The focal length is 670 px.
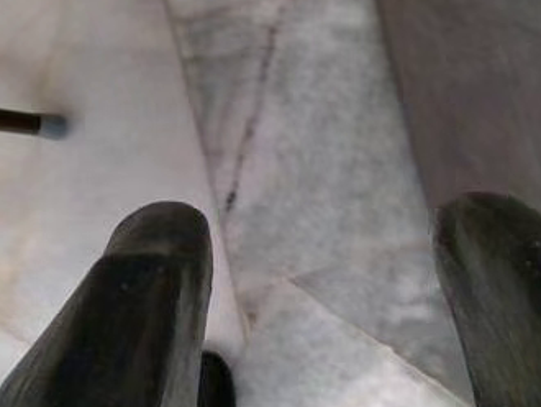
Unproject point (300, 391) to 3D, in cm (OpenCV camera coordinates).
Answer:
(3.2, 18.4, 66.3)

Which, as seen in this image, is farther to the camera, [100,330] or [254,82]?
[254,82]

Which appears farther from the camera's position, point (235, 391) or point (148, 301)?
point (235, 391)

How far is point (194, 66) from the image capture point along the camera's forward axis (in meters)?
0.702

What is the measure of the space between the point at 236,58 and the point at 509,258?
0.650 m

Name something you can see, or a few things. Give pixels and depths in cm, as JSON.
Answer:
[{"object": "tiled floor", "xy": [20, 182], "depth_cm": 68.3}]

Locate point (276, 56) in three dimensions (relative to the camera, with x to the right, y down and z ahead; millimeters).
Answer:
(9, -156, 706)

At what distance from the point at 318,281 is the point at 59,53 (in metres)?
0.357

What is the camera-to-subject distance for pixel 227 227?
68.3 cm

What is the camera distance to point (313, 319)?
672 millimetres

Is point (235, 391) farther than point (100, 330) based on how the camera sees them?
Yes

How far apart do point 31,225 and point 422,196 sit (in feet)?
1.300

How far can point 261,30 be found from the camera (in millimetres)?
709

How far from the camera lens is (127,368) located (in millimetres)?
63

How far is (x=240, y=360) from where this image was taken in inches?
26.22

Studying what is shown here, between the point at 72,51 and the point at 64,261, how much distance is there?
21.7 cm

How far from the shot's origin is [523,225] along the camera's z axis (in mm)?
82

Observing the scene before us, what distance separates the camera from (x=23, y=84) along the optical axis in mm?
696
